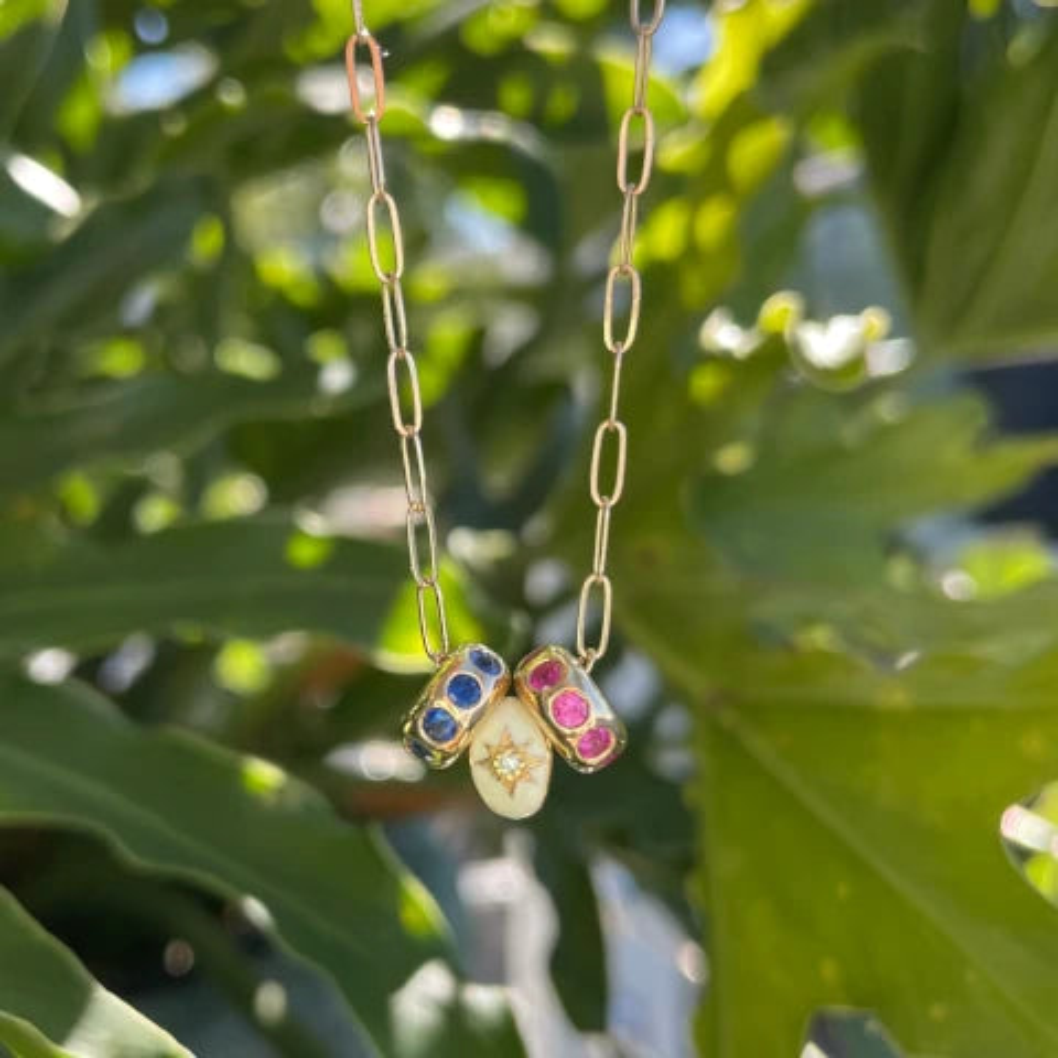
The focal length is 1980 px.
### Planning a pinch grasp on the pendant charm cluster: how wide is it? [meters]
About 0.015 m.

